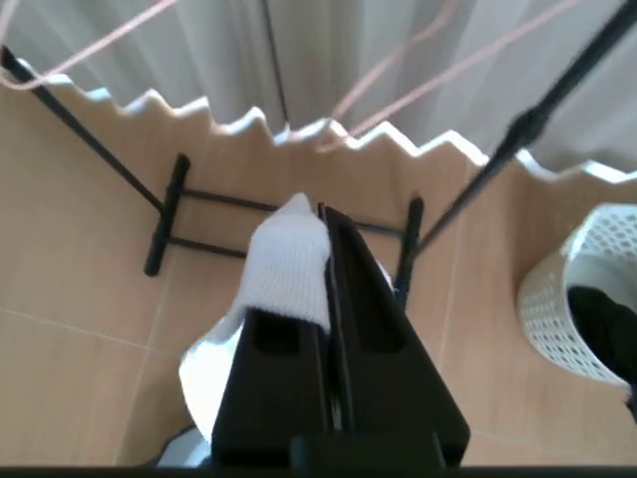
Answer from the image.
The range from the camera to pixel (x=203, y=152) is 1.4 metres.
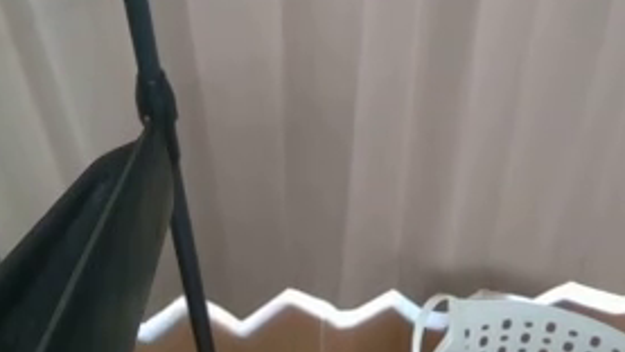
The range from the camera to pixel (x=389, y=161) is 1.2 metres.
